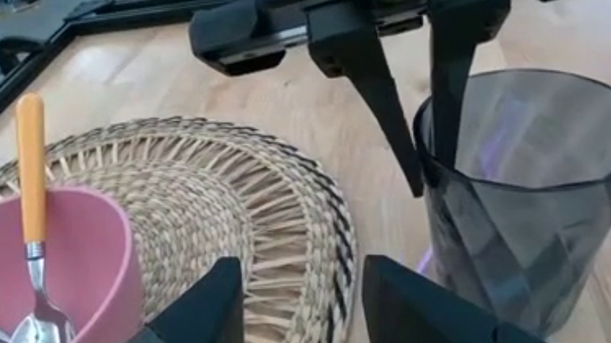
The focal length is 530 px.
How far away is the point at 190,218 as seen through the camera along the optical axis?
0.378 m

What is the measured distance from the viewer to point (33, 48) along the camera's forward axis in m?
0.660

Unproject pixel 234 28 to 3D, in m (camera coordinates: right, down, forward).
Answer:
(-0.031, -0.061, 0.227)

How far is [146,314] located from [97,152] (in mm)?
211

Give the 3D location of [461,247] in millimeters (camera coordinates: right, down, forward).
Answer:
(67, 33, 238)

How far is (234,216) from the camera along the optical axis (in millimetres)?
374

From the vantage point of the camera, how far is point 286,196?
0.383 meters

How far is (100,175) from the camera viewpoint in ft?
1.436

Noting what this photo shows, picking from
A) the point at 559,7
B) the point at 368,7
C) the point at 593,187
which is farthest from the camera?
the point at 559,7

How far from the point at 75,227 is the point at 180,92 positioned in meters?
0.268

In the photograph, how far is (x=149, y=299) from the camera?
322 millimetres

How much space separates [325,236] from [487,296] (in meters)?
0.124

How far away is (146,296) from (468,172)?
204 millimetres

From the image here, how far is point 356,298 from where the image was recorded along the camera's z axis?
312mm

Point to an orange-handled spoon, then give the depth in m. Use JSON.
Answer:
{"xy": [31, 193], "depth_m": 0.294}

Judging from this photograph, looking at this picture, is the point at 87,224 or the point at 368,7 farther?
the point at 87,224

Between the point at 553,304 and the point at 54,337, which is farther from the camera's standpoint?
the point at 54,337

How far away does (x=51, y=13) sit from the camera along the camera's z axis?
358.1 cm
